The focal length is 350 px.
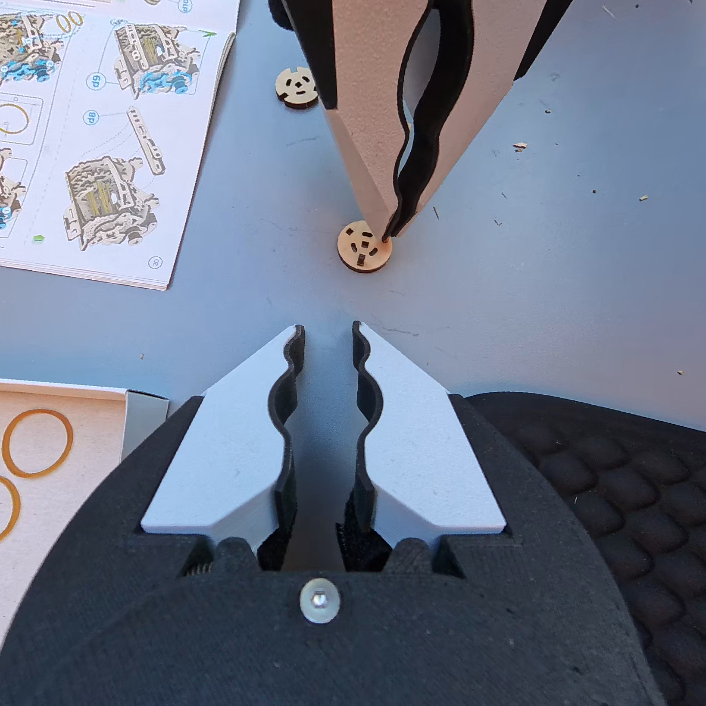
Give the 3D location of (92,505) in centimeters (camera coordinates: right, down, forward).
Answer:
(-5.1, 3.0, 6.4)

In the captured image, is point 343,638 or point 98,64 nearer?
point 343,638

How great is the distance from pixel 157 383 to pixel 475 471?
0.132 m

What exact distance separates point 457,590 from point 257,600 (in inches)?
1.15

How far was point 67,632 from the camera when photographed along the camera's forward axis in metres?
0.047

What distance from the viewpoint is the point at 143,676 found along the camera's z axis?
0.134 ft

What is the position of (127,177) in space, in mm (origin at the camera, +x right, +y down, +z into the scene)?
(-112, -86, 166)

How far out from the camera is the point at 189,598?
0.158 ft

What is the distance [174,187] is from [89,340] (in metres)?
0.084

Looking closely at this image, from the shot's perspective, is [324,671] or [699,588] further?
[699,588]

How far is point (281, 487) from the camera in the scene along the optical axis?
70mm

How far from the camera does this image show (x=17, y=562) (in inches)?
4.88

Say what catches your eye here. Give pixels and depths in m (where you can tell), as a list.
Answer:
- round wooden disc (358, 254): 0.164 m
- cardboard tray (87, 402)
- open instruction booklet (51, 124): 0.168 m
- black bumpy mat (633, 505): 0.131 m

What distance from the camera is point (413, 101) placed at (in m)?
0.139

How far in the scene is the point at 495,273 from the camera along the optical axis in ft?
0.557

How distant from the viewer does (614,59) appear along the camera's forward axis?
206 millimetres

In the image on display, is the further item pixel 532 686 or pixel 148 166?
pixel 148 166

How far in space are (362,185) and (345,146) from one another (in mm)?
16
